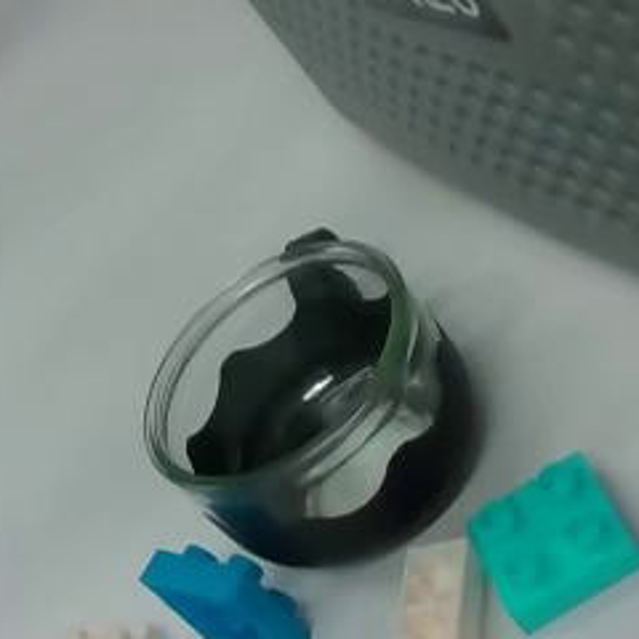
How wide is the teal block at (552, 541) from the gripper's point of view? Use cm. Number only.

3.2

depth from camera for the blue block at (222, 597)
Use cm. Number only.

38.4

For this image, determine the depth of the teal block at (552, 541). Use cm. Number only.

35.9

